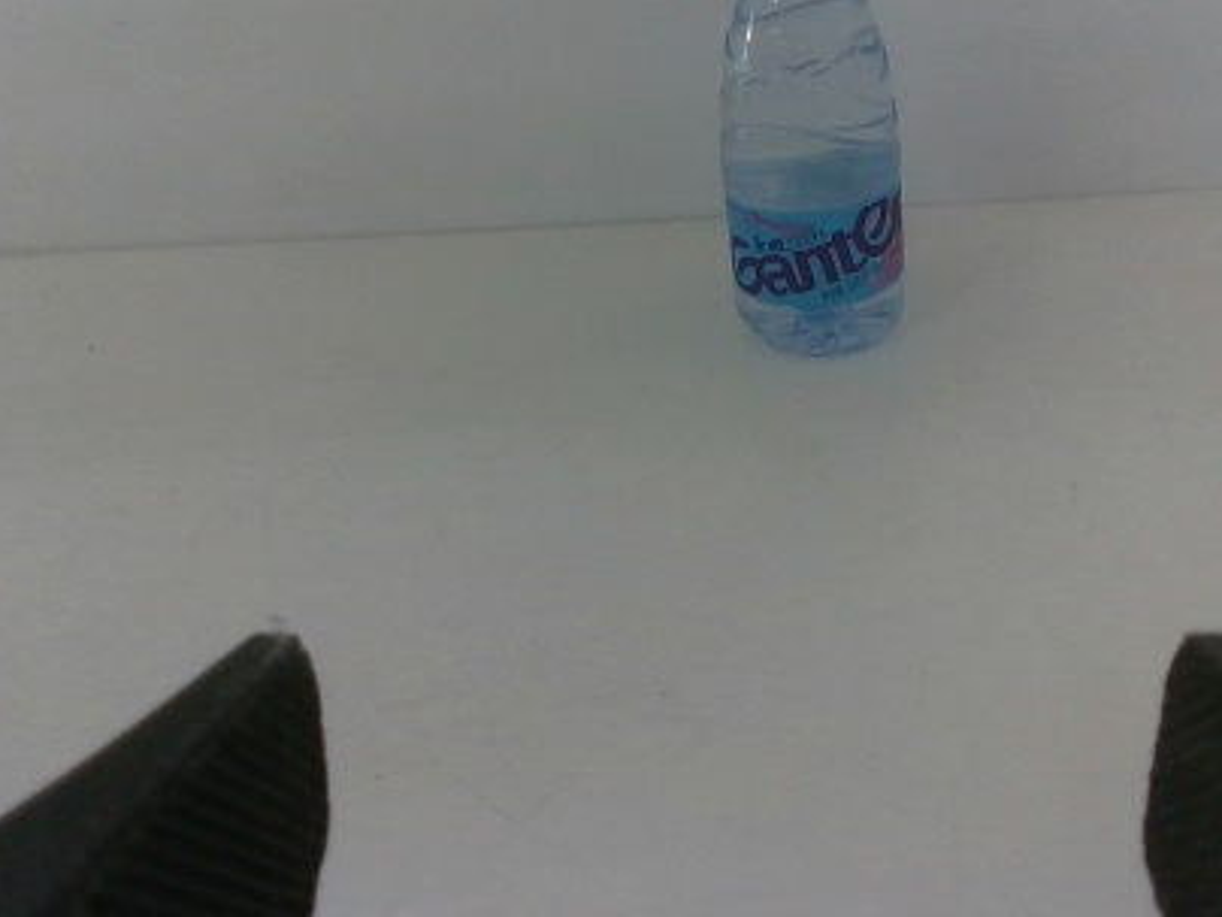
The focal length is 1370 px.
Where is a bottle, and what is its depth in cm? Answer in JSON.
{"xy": [809, 143], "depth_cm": 47.2}
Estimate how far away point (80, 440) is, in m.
0.509
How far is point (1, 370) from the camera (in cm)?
56.1
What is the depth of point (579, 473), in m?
0.461
